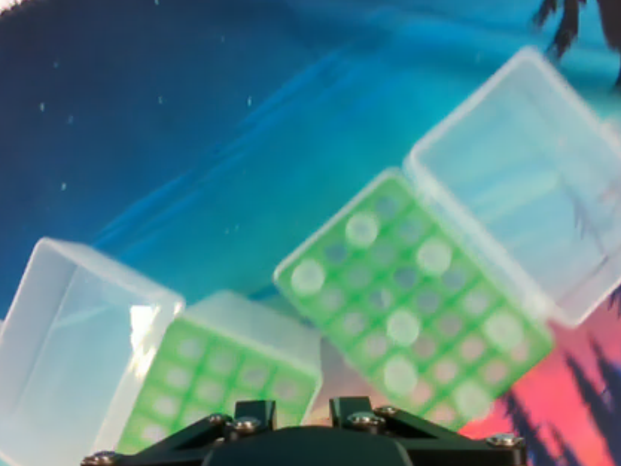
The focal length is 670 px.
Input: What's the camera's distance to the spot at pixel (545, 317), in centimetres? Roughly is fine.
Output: 35 cm
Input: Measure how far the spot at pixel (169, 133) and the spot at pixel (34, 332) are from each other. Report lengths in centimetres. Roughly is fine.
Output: 16 cm
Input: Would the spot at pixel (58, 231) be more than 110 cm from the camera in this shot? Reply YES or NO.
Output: NO
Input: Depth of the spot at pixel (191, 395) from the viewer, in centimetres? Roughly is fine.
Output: 35 cm
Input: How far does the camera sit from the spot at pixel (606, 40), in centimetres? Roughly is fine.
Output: 46 cm
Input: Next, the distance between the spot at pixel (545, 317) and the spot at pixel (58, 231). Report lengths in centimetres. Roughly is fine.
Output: 34 cm
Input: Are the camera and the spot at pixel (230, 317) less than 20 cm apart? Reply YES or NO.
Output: NO
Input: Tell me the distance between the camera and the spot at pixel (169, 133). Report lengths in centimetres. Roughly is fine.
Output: 48 cm
